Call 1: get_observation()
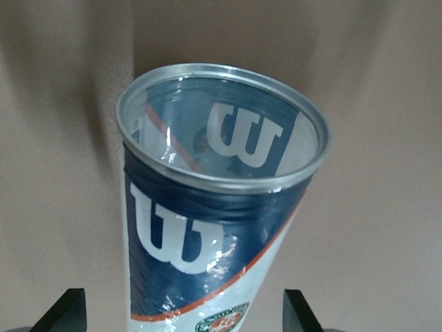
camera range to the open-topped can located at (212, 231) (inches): 4.0
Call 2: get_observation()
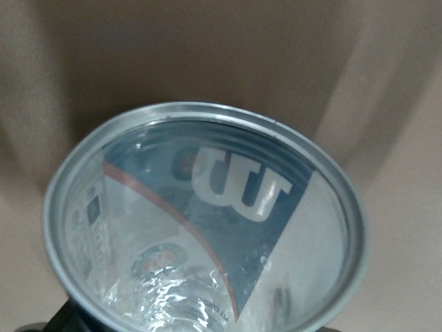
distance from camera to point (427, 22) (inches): 3.9
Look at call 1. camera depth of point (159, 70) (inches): 5.2
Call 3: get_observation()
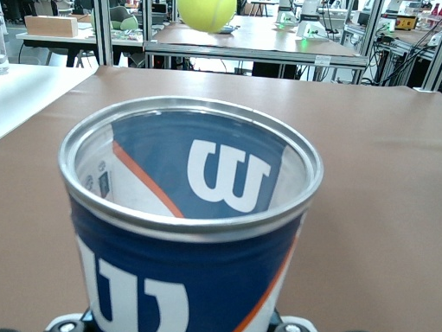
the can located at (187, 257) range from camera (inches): 3.0
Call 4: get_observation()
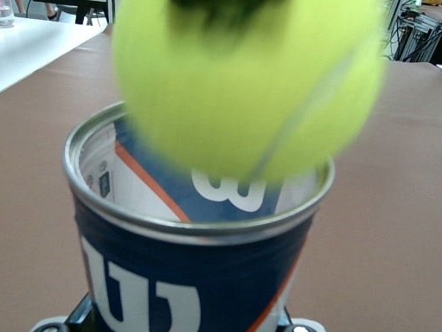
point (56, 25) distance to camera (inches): 43.2
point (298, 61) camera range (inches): 3.2
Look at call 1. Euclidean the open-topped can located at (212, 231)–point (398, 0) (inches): 4.8
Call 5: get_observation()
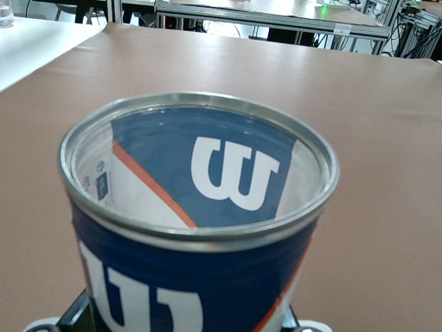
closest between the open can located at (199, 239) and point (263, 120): open can located at (199, 239)
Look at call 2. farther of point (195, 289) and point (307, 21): point (195, 289)
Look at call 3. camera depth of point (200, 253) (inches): 3.0
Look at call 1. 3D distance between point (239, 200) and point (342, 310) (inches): 11.0
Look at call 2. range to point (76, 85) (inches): 3.9
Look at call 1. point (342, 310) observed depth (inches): 12.5
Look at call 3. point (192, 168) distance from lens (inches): 5.5
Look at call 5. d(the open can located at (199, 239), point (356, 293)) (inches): 11.2
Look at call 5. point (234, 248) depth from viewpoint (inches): 3.1
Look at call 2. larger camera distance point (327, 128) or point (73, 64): point (327, 128)
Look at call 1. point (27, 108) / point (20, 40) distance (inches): 1.2
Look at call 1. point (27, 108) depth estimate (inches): 5.9
